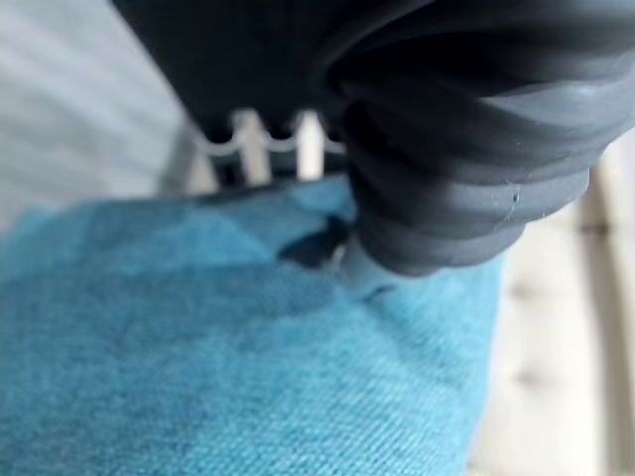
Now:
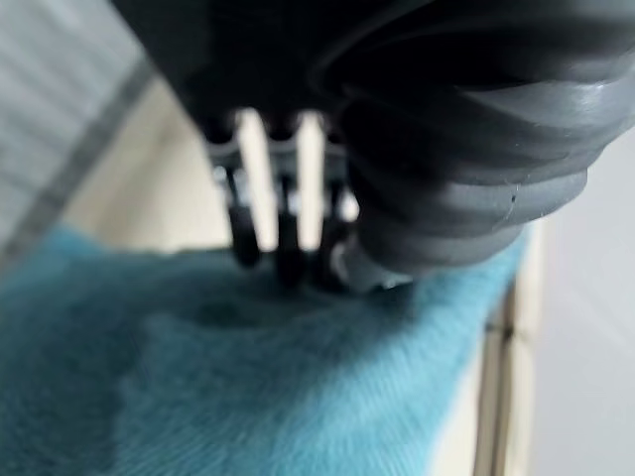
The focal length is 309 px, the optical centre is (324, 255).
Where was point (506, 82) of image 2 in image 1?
on the gripper
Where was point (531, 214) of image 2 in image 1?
on the gripper
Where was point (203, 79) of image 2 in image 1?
on the gripper
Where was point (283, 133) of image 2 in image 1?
on the gripper
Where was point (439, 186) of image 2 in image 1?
on the gripper
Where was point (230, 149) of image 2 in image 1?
on the gripper
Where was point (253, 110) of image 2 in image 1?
on the gripper
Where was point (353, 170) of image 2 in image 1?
on the gripper
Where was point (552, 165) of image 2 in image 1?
on the gripper
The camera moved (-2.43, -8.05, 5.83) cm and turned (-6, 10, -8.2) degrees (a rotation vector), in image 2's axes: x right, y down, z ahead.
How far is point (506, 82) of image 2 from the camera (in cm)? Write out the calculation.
In image 1: it moves with the camera, so can't triangulate
Depth by eye ≈ 5.0 cm
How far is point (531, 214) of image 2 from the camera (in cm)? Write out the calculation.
In image 1: it moves with the camera, so can't triangulate
Depth by eye ≈ 7.1 cm
